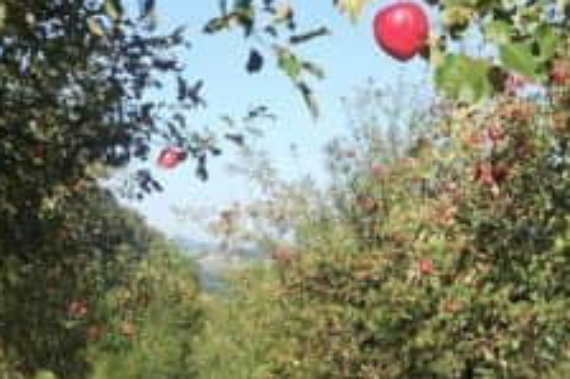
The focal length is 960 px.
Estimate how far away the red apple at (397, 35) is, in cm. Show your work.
Opposite edges: (402, 0), (402, 62)
Actual size ≈ 12.3 cm
Apparent size = 62 − 0 = 62 px
Depth = focal length × actual size ÷ apparent size = 960 × 12.3 ÷ 62 = 190.5 cm
